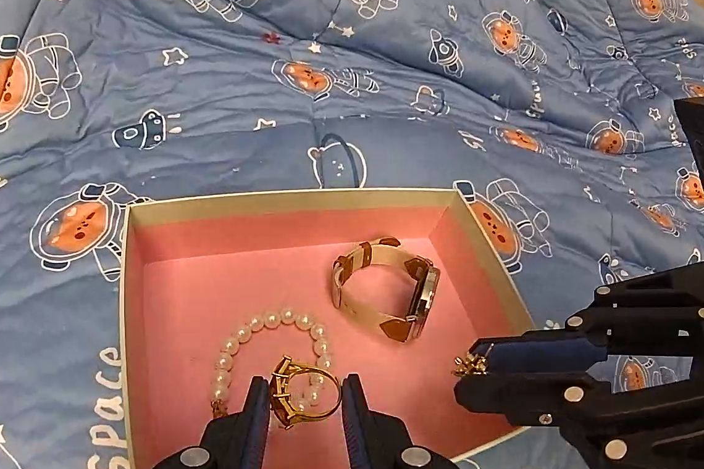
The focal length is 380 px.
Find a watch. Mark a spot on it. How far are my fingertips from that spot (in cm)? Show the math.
Where the fingertips would meet: at (306, 387), depth ≈ 13.1 cm
Watch: at (386, 250), depth ≈ 22.7 cm
Ahead = object depth − fingertip depth = 22.7 − 13.1 = 9.6 cm
Right of the fingertips ≈ 4.8 cm
Down from the fingertips ≈ -5.8 cm
Total distance = √(ahead² + right² + down²) = √(9.6² + 4.8² + (-5.8)²) = 12.2 cm
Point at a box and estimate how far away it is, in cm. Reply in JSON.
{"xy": [204, 264], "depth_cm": 21.4}
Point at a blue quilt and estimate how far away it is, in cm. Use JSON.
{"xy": [118, 44], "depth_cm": 25.8}
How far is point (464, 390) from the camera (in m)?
0.13
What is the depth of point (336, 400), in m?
0.18
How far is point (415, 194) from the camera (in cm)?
21.7
